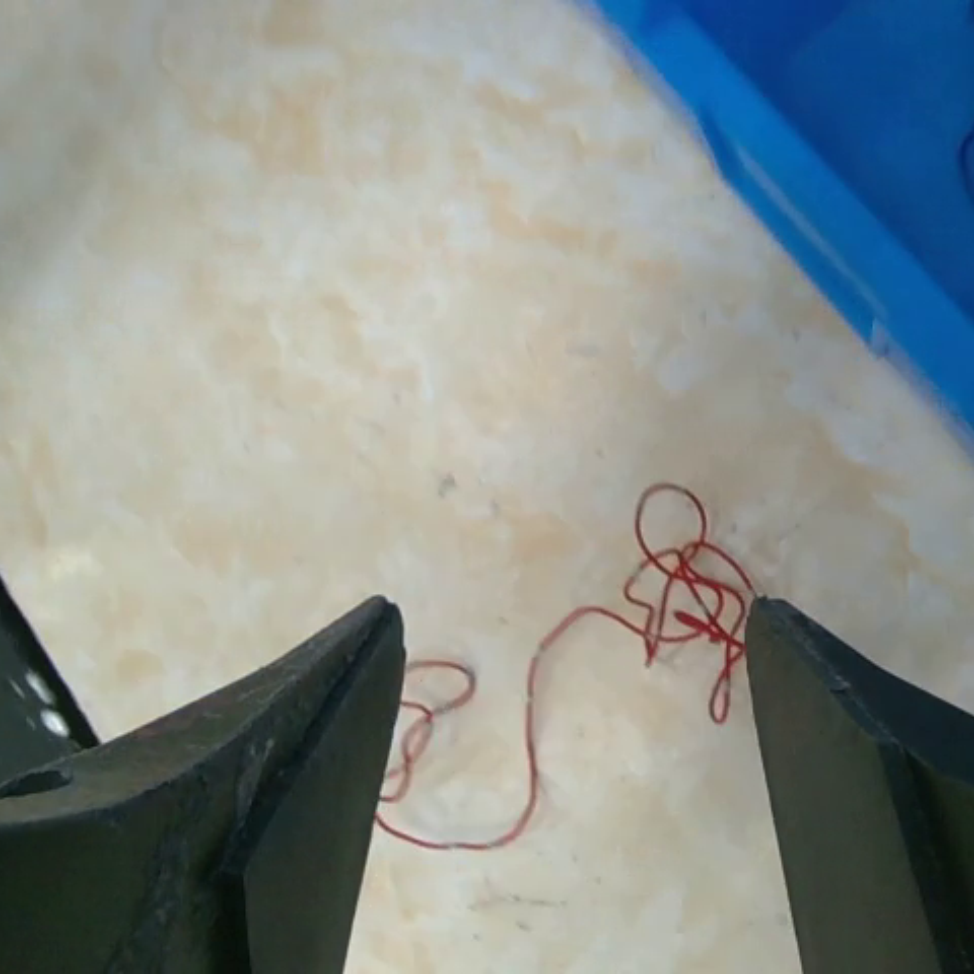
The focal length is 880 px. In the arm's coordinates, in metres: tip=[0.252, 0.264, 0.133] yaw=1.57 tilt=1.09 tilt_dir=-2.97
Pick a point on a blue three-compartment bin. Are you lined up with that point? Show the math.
Blue three-compartment bin: at (914, 147)
Where the gripper would land if it went straight down: (706, 637)
Error right in the image ~ 0.066 m
Error up in the image ~ 0.139 m
Image right, in the arm's axes = (cos(yaw), sin(yaw)) = (cos(1.57), sin(1.57)) = (0.001, 1.000)
Image up, in the arm's axes = (-sin(yaw), cos(yaw)) = (-1.000, 0.001)
Move = error right * image right + error up * image up = 0.066 * (0.001, 1.000) + 0.139 * (-1.000, 0.001) = (-0.139, 0.066) m
Goal = tip + move = (0.252, 0.264) + (-0.139, 0.066) = (0.113, 0.330) m
Length of the move = sqrt((-0.139)**2 + 0.066**2) = 0.154 m
Lined up (within 0.02 m)? 0.154 >= 0.02, so no
